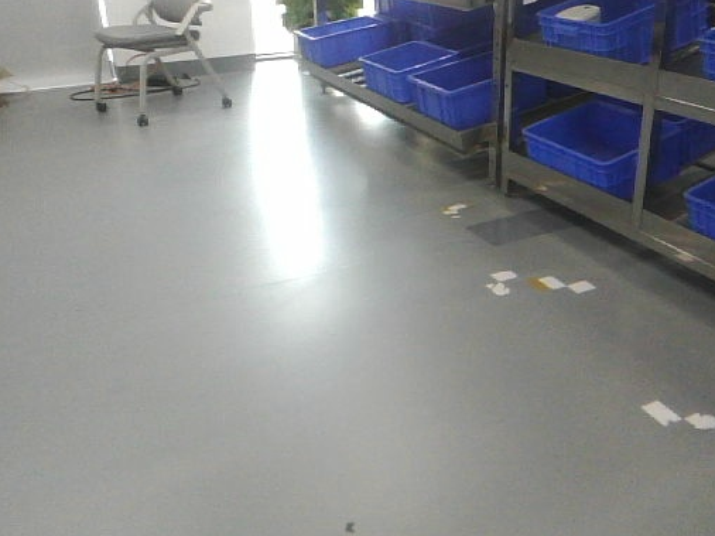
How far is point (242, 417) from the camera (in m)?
1.485
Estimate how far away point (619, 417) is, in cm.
146.8
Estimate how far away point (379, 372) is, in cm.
166.5
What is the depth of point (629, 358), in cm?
165.8
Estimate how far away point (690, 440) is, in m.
1.389
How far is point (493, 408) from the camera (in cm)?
150.2
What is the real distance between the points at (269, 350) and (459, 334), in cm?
49.0
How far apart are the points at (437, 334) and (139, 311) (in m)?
0.862
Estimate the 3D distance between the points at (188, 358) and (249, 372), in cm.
17.0
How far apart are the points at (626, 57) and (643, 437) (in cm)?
116.0
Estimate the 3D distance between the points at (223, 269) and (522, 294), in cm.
92.2
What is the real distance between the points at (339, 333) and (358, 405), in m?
0.309
